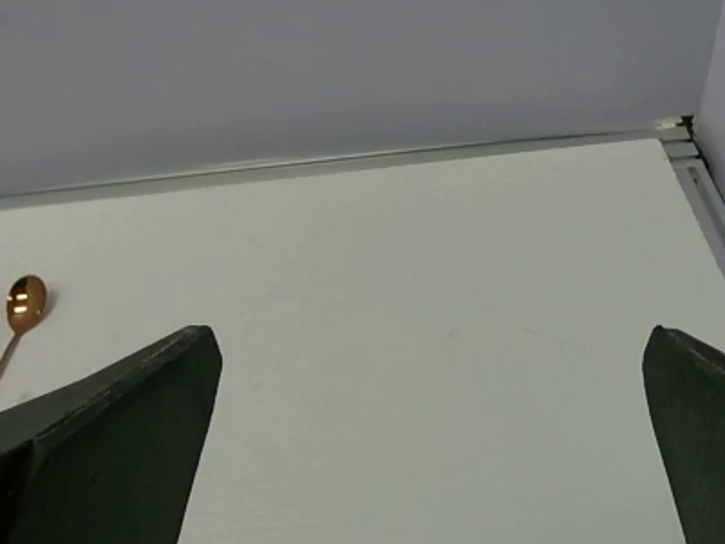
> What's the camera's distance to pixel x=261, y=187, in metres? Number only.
0.781
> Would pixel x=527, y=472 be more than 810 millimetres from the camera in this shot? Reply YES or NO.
NO
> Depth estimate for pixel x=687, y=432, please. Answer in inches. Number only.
4.7
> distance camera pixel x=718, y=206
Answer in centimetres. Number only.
66.9
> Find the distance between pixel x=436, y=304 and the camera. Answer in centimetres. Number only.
62.8
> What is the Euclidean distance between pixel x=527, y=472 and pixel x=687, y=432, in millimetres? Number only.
412
